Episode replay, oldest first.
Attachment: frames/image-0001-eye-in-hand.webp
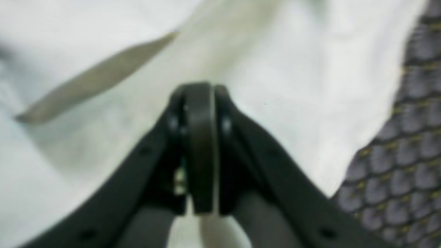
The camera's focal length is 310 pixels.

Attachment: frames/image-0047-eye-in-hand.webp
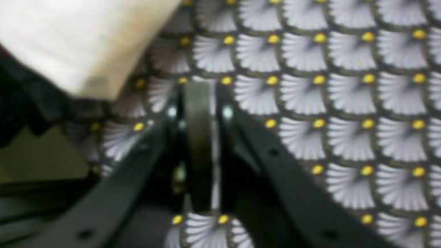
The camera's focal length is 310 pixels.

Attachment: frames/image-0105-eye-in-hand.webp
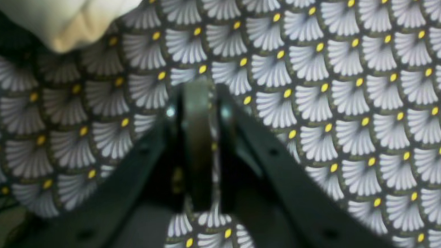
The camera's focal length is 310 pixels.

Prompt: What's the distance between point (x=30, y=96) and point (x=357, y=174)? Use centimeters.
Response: 22.4 centimetres.

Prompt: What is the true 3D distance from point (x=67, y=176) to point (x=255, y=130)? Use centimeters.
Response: 15.1 centimetres.

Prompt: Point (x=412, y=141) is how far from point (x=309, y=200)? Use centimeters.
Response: 19.6 centimetres.

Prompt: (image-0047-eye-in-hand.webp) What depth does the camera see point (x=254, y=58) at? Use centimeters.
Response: 19.2 centimetres.

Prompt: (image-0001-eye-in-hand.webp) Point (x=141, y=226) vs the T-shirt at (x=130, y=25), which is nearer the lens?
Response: Point (x=141, y=226).

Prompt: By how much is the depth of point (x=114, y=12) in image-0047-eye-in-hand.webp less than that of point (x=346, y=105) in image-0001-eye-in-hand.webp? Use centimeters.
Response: 5.5 centimetres.

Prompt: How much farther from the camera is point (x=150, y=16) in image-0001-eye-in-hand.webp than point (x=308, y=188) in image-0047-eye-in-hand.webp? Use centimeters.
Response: 7.0 centimetres.

